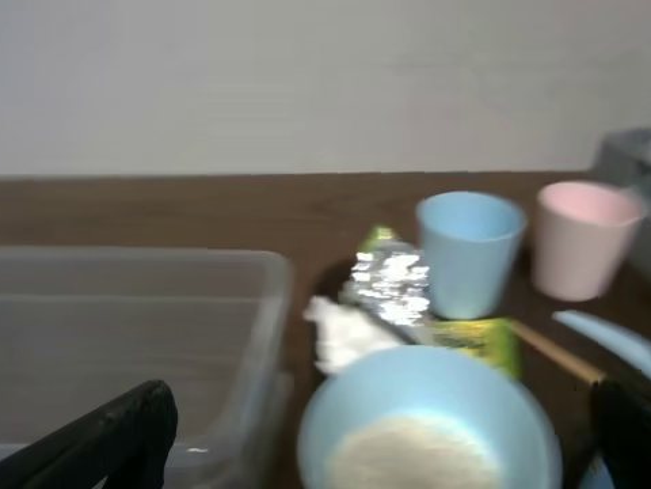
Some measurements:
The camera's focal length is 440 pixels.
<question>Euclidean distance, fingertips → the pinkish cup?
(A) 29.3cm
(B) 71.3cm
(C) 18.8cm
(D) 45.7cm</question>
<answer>A</answer>
